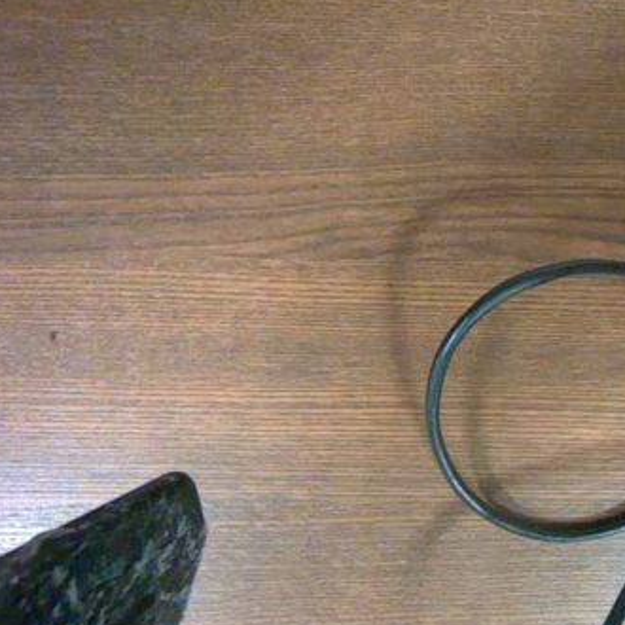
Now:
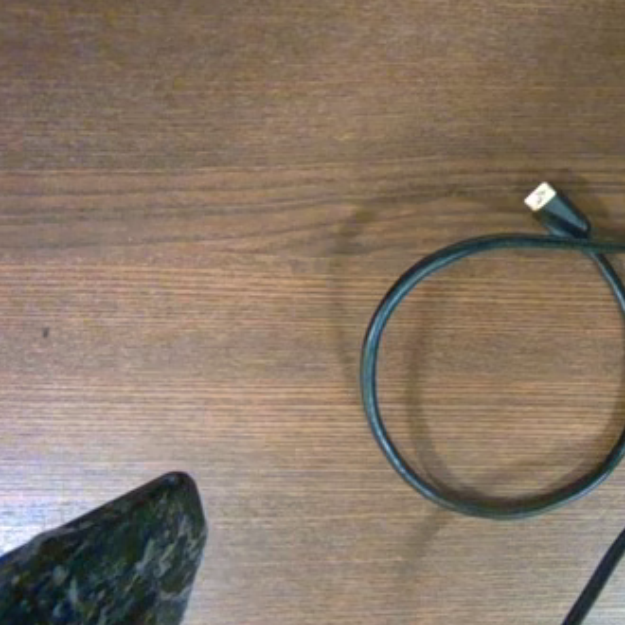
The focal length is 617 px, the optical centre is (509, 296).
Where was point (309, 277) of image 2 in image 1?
[314, 281]
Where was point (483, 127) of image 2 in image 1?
[488, 133]
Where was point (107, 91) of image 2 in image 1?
[114, 97]
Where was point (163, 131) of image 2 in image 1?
[170, 137]
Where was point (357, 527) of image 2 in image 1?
[360, 531]
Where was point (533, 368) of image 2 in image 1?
[536, 372]
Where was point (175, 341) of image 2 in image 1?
[180, 345]
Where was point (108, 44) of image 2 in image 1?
[116, 50]
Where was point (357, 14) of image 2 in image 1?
[362, 20]
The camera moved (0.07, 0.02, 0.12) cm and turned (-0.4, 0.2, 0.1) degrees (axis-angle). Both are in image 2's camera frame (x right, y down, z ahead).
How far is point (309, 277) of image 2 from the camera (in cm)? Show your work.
Match in image 1: (314, 281)
Lens distortion: small
Without the rotation = (314, 281) rotated by (0.4, -0.2, -0.1) degrees = (312, 277)
Shift in x = 312 - 309 = 3 px, too small to triangulate
Depth by eye ~ 25.6 cm
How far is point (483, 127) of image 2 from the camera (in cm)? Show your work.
Match in image 1: (488, 133)
Lens distortion: small
Without the rotation = (488, 133) rotated by (0.4, -0.2, -0.1) degrees = (486, 128)
Shift in x = 486 - 483 = 3 px, too small to triangulate
Depth by eye ~ 26.3 cm
